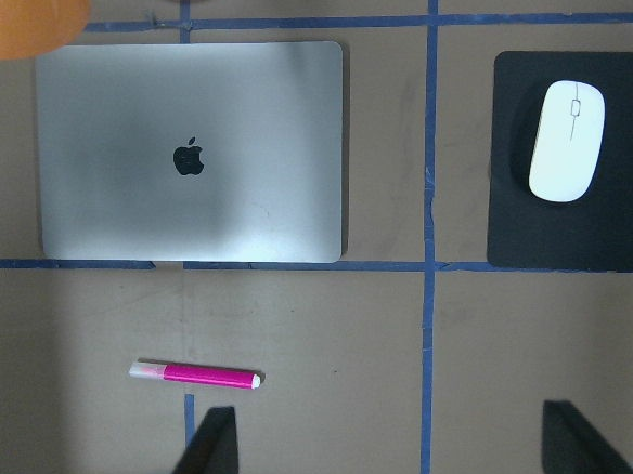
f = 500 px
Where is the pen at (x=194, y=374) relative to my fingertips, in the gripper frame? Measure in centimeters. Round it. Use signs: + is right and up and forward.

(-17, -12, 34)

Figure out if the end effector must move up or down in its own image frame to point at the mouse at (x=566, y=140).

up

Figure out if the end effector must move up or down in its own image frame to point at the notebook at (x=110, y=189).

up

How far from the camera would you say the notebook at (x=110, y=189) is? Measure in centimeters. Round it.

50

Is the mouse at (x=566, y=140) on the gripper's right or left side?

right

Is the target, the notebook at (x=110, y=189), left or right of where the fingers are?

left

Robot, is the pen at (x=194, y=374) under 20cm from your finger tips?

nope

